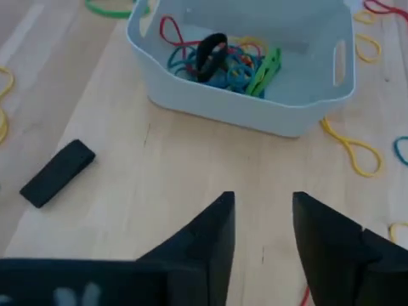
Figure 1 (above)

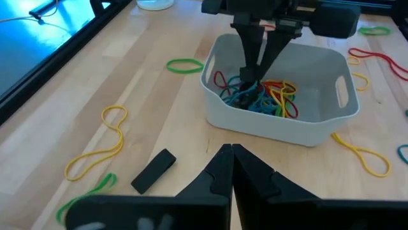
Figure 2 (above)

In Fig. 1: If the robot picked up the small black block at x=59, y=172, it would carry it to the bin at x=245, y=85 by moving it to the right in the frame.
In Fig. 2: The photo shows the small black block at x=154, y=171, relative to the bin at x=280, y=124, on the left.
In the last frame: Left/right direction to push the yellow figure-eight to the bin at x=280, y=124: right.
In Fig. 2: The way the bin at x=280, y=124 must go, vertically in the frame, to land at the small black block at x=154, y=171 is down.
